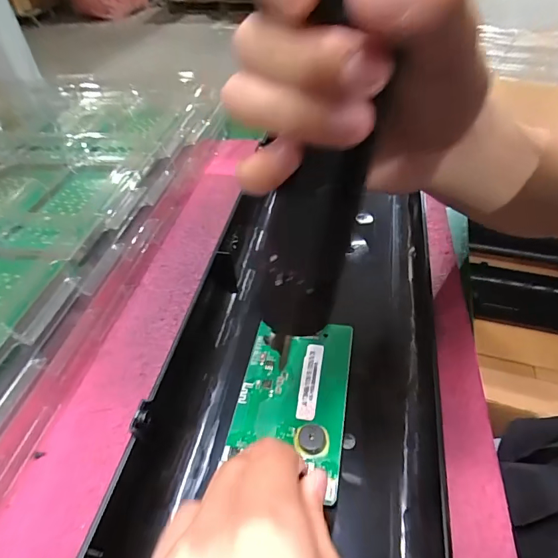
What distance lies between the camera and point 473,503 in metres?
0.201

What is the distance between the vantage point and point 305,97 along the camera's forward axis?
0.124 m

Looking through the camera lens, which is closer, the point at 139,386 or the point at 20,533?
the point at 20,533

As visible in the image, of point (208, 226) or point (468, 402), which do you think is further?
point (208, 226)

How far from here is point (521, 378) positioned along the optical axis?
82.3cm

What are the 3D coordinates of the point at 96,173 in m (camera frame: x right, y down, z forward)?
(-0.160, -0.092, 0.367)

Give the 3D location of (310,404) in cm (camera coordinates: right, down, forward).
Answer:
(1.8, 7.0, 23.3)

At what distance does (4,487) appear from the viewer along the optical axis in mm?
219

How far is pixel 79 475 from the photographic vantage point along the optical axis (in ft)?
0.731

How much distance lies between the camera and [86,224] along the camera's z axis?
0.980ft

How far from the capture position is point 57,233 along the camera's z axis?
30.4 centimetres

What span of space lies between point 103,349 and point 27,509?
97 mm

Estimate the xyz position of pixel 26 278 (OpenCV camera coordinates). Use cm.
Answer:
(-16.6, -0.1, 27.4)

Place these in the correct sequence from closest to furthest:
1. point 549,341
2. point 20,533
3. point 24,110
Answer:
1. point 20,533
2. point 24,110
3. point 549,341

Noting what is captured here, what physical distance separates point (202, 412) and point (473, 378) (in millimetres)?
161

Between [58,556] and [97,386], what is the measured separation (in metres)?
0.091

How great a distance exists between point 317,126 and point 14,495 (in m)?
0.236

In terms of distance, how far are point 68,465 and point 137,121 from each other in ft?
1.094

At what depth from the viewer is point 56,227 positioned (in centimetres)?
30.8

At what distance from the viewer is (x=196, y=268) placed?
12.96 inches

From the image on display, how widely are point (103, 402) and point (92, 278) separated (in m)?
0.082

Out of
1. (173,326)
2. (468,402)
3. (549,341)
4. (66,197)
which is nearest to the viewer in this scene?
(468,402)

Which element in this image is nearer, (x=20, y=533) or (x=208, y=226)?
(x=20, y=533)
